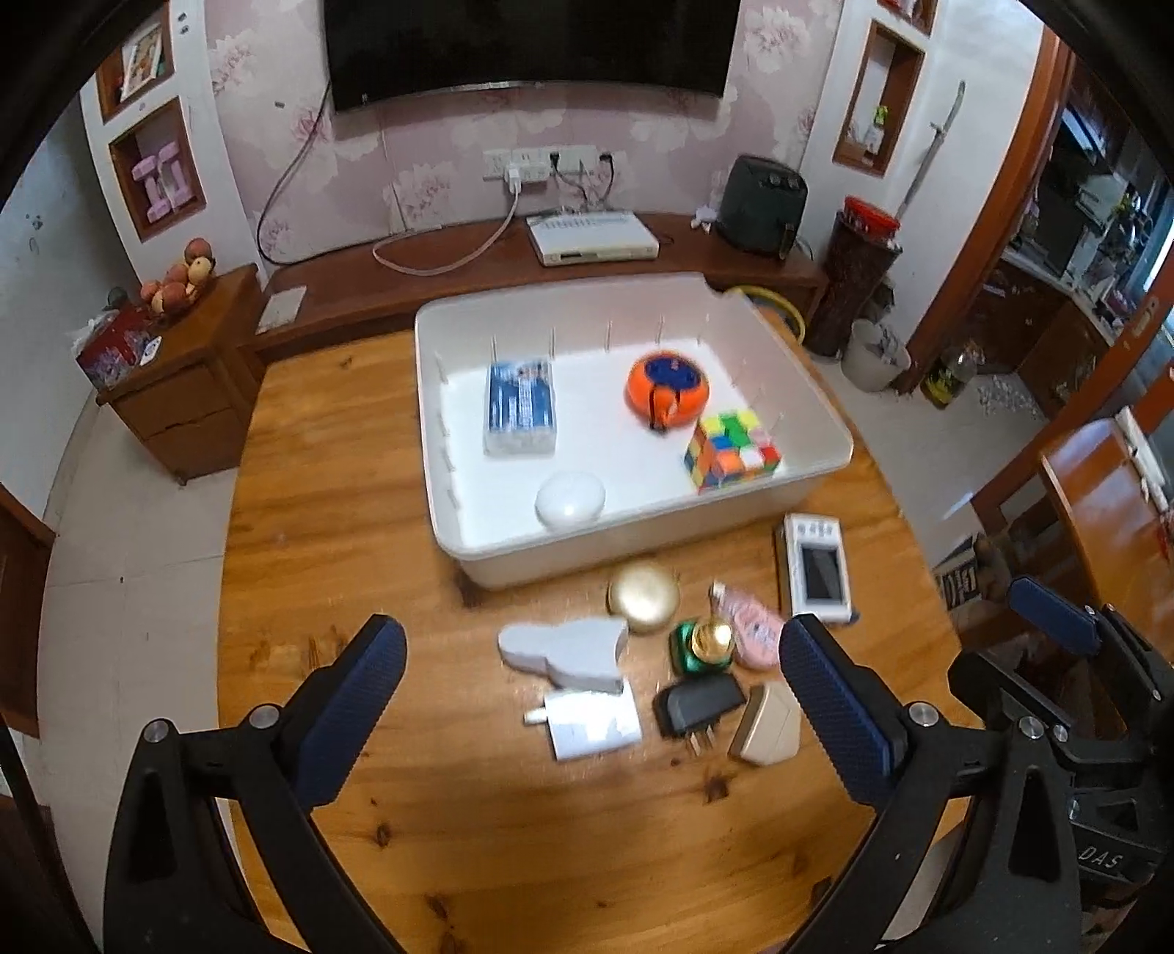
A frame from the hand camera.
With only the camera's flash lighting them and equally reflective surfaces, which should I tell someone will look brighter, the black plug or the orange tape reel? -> the black plug
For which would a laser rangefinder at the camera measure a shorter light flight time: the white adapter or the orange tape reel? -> the white adapter
